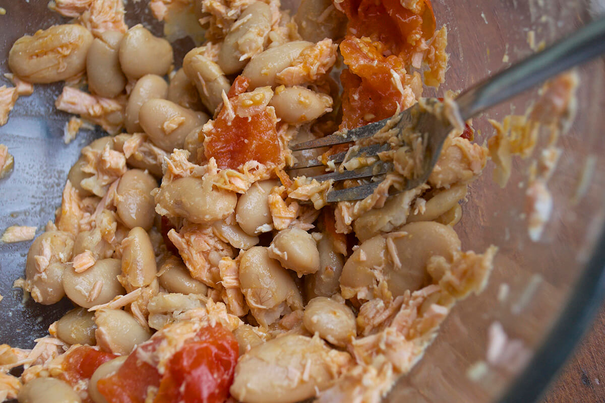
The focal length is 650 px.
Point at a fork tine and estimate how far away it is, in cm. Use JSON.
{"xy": [342, 136], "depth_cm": 15.0}
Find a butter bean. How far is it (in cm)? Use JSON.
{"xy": [51, 54], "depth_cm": 16.7}
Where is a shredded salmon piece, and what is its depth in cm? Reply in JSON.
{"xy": [93, 108], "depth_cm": 17.8}
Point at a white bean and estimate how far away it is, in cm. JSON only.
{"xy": [397, 260], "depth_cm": 13.6}
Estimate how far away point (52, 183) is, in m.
0.174
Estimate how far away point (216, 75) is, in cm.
16.0
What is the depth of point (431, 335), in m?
0.124
